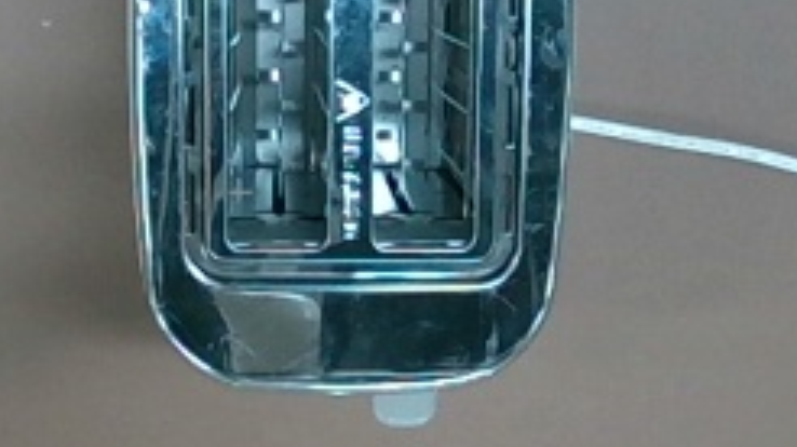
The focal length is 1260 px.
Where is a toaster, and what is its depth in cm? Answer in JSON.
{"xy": [345, 69], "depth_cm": 43.7}
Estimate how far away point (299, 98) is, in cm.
47.9
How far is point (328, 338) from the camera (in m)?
0.45
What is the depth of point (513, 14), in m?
0.44
